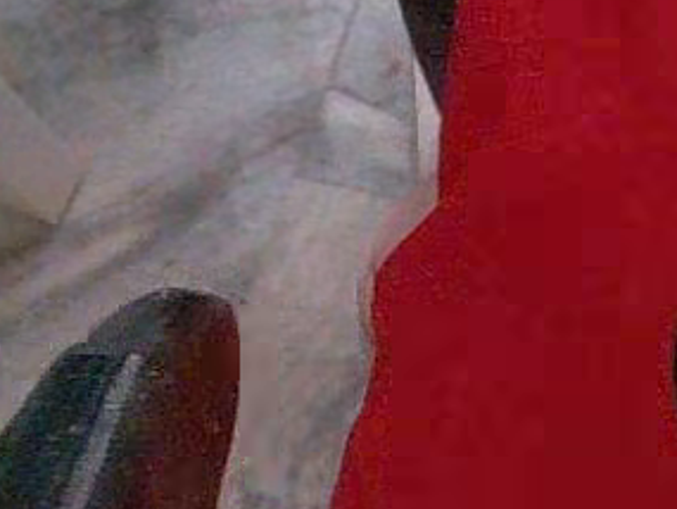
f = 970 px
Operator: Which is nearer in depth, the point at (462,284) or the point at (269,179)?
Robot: point at (462,284)
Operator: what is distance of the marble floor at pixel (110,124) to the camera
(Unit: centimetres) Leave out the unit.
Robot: 77.7
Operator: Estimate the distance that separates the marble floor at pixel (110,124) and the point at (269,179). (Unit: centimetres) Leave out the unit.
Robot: 13.7
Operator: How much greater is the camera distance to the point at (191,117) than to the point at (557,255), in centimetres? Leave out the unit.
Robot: 49.1
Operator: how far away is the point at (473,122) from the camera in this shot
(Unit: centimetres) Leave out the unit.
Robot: 28.4
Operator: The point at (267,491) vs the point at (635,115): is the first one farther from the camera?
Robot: Yep
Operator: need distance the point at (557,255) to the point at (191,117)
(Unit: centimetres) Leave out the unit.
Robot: 53.3
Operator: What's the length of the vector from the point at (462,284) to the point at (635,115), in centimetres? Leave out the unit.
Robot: 9.1
